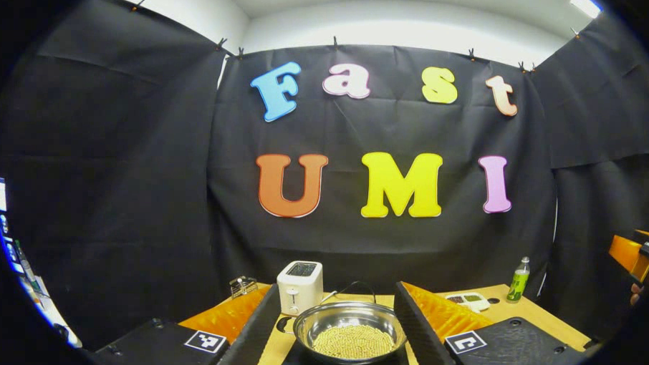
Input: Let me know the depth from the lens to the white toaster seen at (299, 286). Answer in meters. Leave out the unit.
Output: 0.606
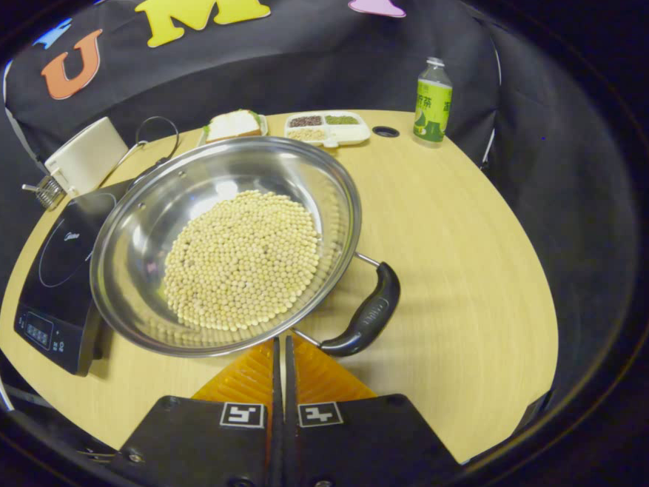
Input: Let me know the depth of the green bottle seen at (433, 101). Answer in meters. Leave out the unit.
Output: 0.307
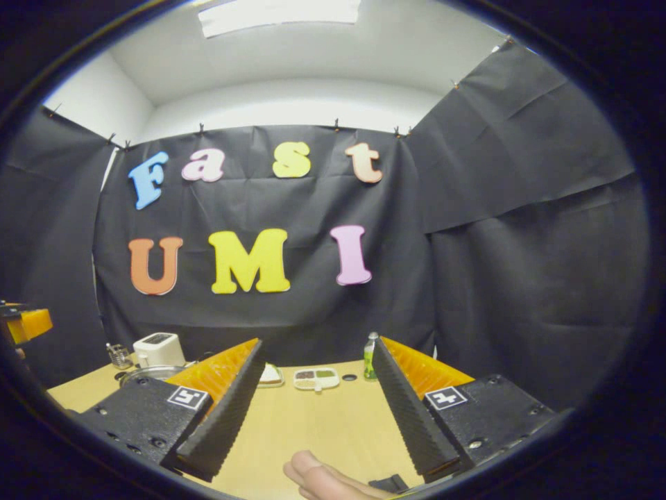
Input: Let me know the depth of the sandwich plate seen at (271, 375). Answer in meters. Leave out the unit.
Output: 0.653
